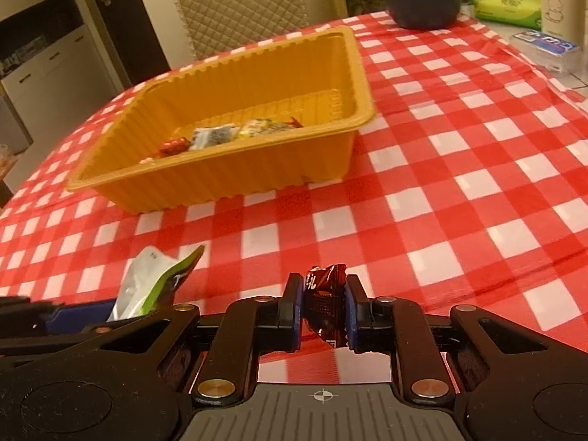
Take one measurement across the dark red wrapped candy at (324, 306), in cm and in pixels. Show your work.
Actual size ≈ 2.7 cm
Edge pixels: (324, 267), (325, 341)
Size in pixels = sqrt((325 - 324)^2 + (341 - 267)^2) = 74 px
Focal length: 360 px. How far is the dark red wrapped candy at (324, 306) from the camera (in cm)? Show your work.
Distance from the camera = focal length * actual size / size in pixels = 360 * 2.7 / 74 = 13.1 cm
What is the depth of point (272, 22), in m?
1.13
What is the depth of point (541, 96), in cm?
30.9
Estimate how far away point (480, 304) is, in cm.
18.2
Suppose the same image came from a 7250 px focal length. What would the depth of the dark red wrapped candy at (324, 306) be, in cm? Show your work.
Distance from the camera = focal length * actual size / size in pixels = 7250 * 2.7 / 74 = 264.5 cm
